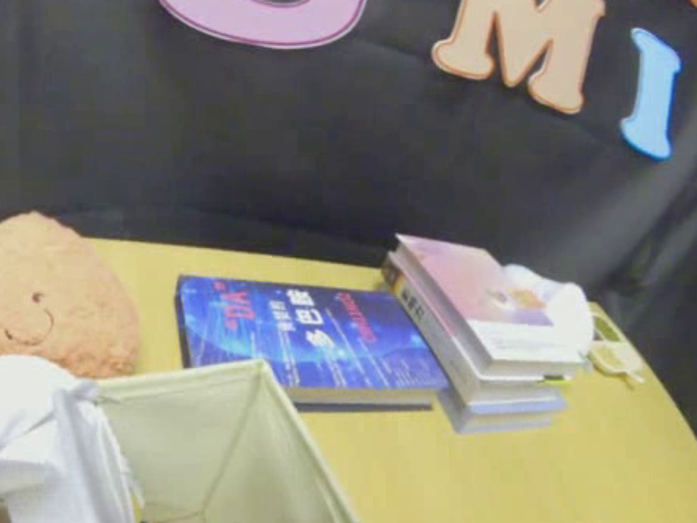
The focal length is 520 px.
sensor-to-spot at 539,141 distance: 870 millimeters
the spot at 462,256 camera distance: 702 millimeters
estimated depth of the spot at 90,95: 608 millimeters
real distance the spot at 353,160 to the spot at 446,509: 567 millimeters
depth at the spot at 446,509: 417 millimeters
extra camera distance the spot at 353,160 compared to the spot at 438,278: 185 millimeters
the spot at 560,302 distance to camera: 655 millimeters
